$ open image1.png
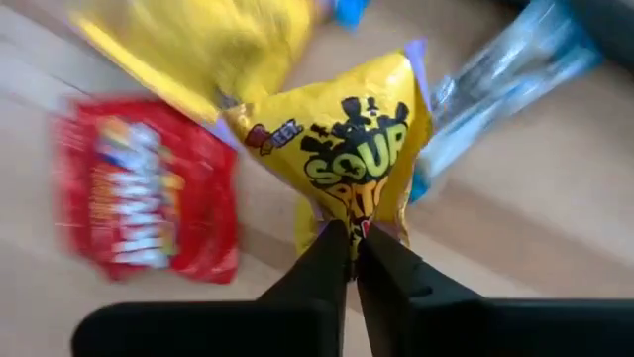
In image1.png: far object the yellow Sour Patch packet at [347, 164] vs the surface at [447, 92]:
The surface at [447, 92].
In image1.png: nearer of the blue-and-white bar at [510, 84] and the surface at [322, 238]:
The surface at [322, 238].
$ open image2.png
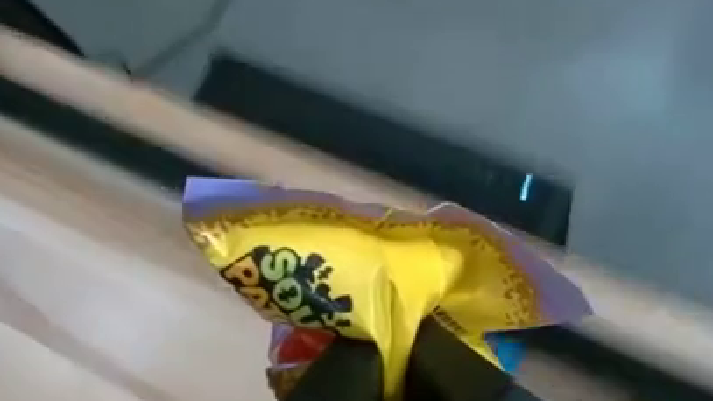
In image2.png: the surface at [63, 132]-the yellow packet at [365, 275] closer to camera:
The yellow packet at [365, 275].
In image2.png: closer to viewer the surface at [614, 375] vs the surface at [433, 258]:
The surface at [433, 258].
